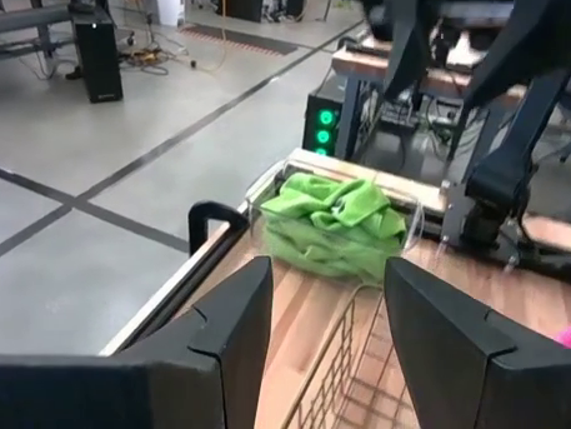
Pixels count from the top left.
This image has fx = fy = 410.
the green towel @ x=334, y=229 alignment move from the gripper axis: right: 4.0 cm; down: 16.3 cm
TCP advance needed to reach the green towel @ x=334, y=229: 41.6 cm
